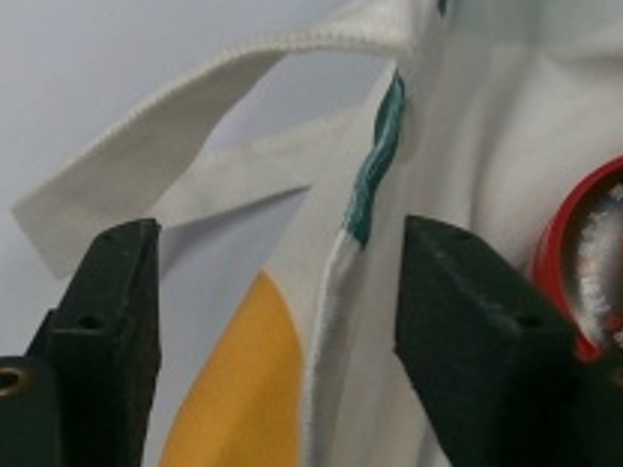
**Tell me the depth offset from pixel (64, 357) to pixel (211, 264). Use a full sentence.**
From the camera, pixel (211, 264) is more distant than pixel (64, 357) by 171 millimetres.

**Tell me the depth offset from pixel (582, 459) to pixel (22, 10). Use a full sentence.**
From the camera, pixel (22, 10) is more distant than pixel (582, 459) by 241 millimetres.

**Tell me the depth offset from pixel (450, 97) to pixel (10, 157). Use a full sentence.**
From the camera, pixel (10, 157) is more distant than pixel (450, 97) by 52 millimetres.

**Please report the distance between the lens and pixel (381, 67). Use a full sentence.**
The range from the camera to pixel (381, 67) is 271 millimetres.

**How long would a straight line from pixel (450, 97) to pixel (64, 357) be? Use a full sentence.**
The straight-line distance between pixel (450, 97) and pixel (64, 357) is 177 millimetres.

